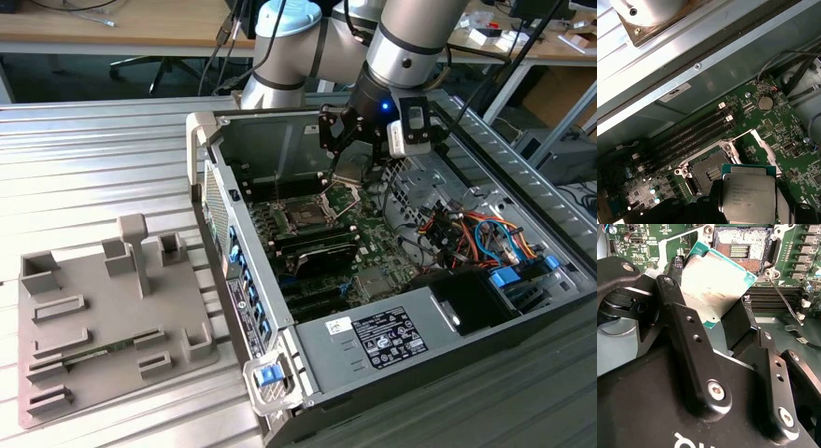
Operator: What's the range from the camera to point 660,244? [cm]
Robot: 22.1 centimeters
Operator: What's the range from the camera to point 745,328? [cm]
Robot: 14.0 centimeters
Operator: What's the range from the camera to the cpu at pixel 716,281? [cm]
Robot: 14.8 centimeters
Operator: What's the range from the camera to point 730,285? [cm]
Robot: 15.0 centimeters
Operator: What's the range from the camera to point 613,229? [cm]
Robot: 21.2 centimeters
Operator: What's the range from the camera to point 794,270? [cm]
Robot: 25.1 centimeters
